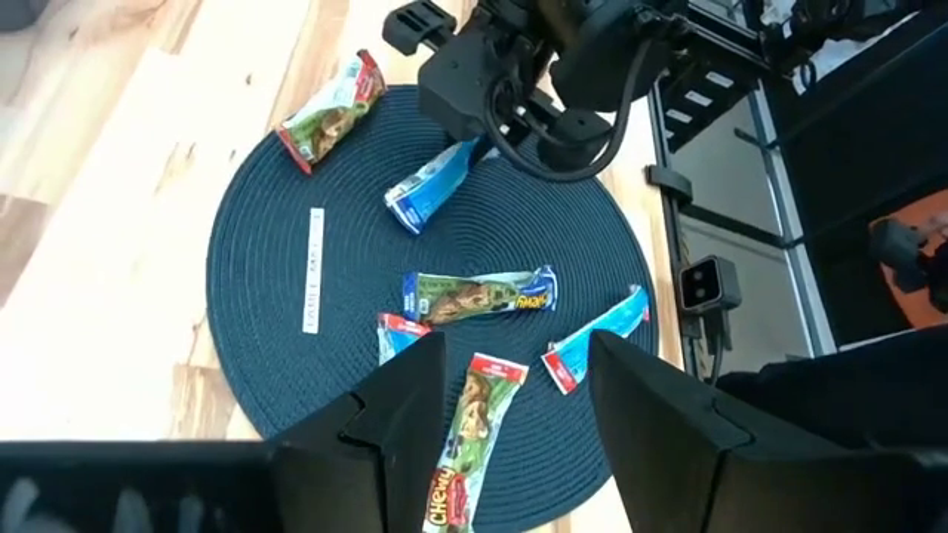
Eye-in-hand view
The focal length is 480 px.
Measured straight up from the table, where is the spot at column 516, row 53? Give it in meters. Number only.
0.143
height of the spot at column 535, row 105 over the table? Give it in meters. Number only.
0.114
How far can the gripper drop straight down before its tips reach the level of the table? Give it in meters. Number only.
0.238
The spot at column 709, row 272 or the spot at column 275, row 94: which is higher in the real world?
spot at column 709, row 272
